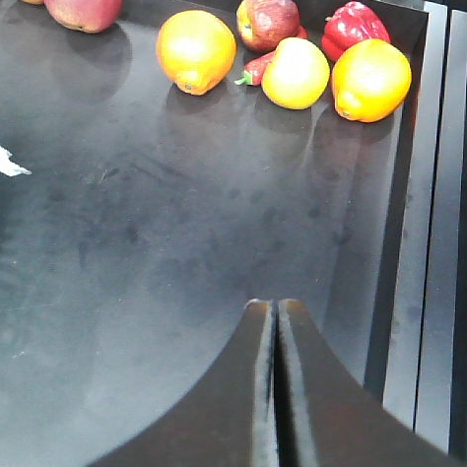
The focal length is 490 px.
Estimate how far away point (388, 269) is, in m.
0.46
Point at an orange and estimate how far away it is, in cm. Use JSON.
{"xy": [196, 47], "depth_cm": 55.5}
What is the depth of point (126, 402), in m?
0.41
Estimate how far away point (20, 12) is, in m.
0.67
